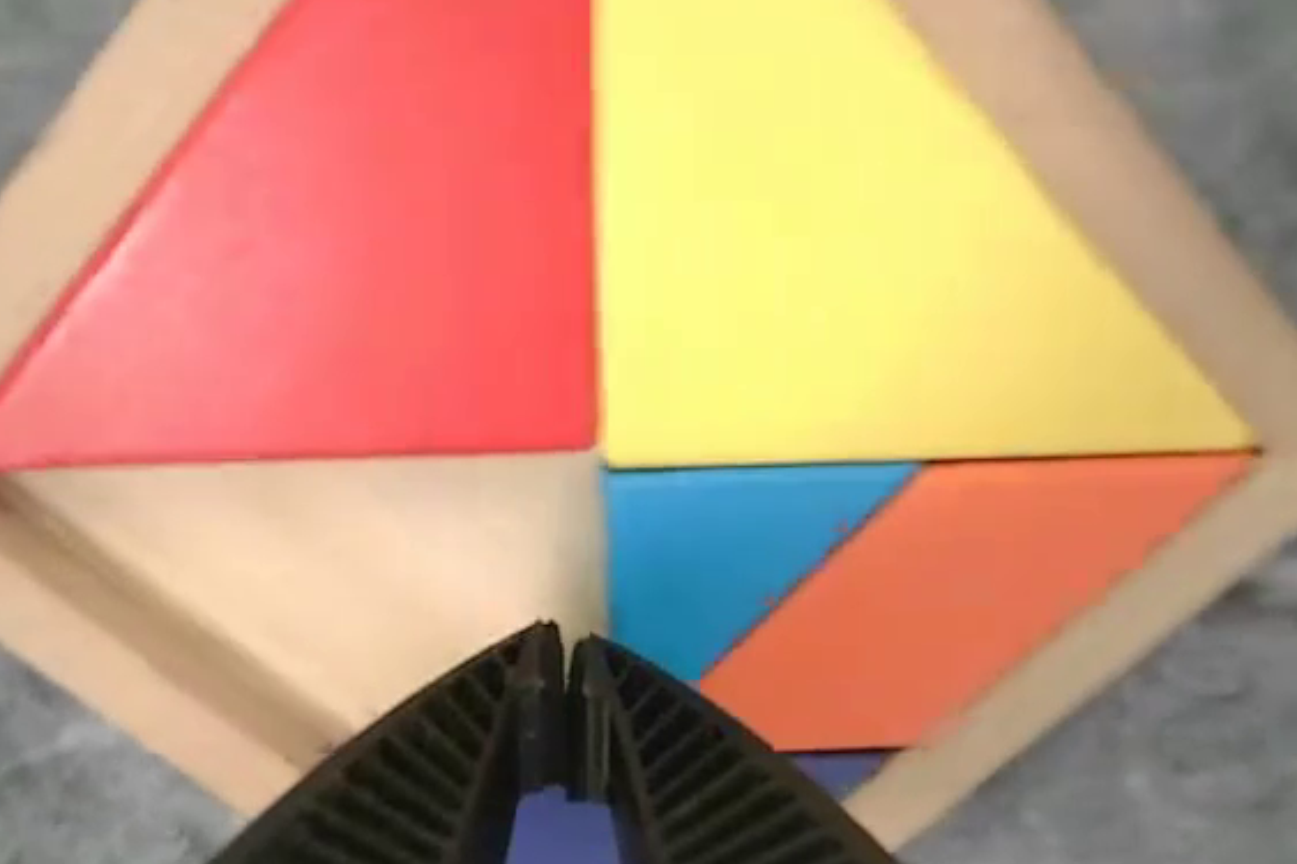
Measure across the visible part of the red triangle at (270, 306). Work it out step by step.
True size ≈ 4.2 cm
Edges: (266, 34), (273, 458)
Apparent size = √((273 − 266)² + (458 − 34)²) = 424 px
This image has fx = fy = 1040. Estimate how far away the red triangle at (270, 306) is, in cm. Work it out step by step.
Distance from the camera = focal length × true size ÷ apparent size = 1040 × 4.2 ÷ 424 = 10.3 cm
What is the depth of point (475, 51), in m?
0.100
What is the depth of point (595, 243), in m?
0.105
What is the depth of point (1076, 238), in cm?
10.5
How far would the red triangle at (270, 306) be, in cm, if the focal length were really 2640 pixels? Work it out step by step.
Distance from the camera = focal length × true size ÷ apparent size = 2640 × 4.2 ÷ 424 = 26.2 cm
